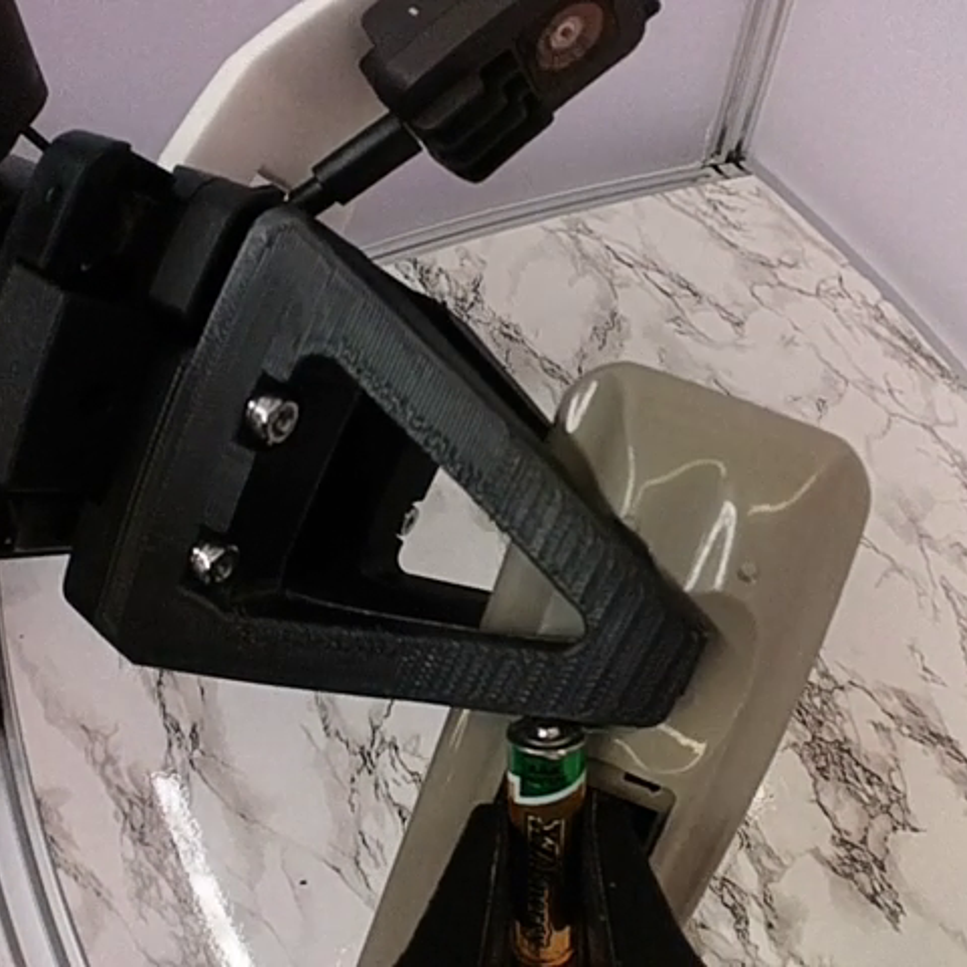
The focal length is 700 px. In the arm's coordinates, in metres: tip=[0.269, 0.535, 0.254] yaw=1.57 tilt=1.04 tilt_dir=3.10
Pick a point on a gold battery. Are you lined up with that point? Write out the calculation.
Gold battery: at (546, 780)
Going straight down, the gripper lands at: (498, 863)
Error right in the picture ≈ -0.001 m
Error up in the picture ≈ 0.005 m
Picture right, in the arm's axes = (cos(yaw), sin(yaw)) = (cos(1.57), sin(1.57)) = (0.001, 1.000)
Picture up, in the arm's axes = (-sin(yaw), cos(yaw)) = (-1.000, 0.001)
Move = error right · picture right + error up · picture up = -0.001 · (0.001, 1.000) + 0.005 · (-1.000, 0.001) = (-0.005, -0.001) m
Target = tip + move = (0.269, 0.535) + (-0.005, -0.001) = (0.264, 0.534) m
Distance to move = √((-0.005)² + (-0.001)²) = 0.005 m
Lined up (within 0.02 m)? 0.005 < 0.02, so yes
